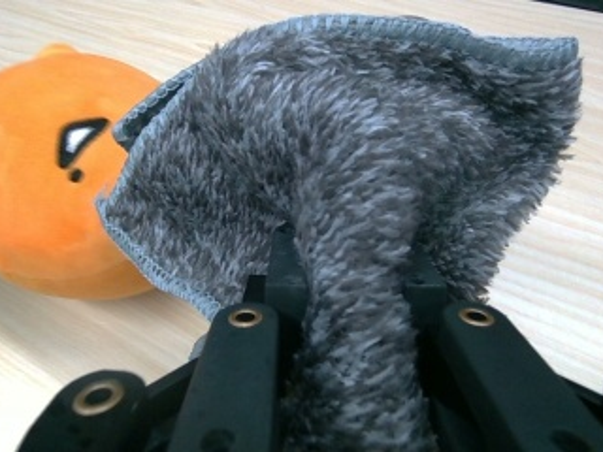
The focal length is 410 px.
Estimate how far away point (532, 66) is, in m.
0.080
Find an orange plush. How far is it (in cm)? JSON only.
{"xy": [29, 157], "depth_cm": 17.3}
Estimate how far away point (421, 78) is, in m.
0.085
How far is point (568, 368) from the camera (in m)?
0.200
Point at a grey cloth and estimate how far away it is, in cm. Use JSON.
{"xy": [372, 129], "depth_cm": 7.8}
